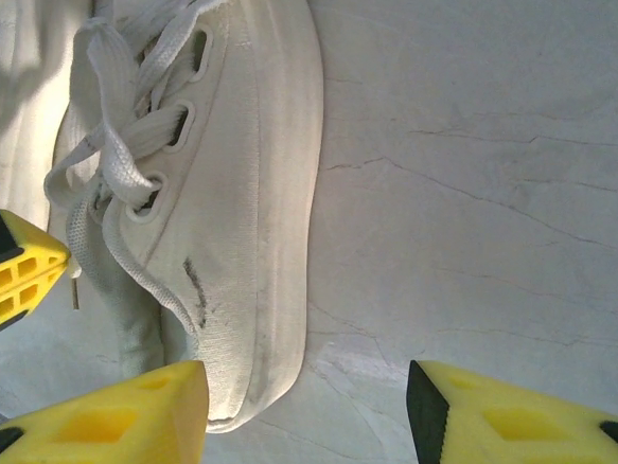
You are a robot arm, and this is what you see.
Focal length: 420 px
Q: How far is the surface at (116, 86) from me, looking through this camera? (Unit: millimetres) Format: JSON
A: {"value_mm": 159}
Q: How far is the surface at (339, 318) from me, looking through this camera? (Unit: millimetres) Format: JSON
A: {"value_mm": 213}
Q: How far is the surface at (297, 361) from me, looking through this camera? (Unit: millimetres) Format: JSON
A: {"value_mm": 215}
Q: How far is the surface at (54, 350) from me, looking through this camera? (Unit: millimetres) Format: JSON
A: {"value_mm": 326}
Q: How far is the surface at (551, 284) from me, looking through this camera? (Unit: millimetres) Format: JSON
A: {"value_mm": 170}
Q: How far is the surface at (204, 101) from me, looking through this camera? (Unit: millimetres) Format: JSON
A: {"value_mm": 172}
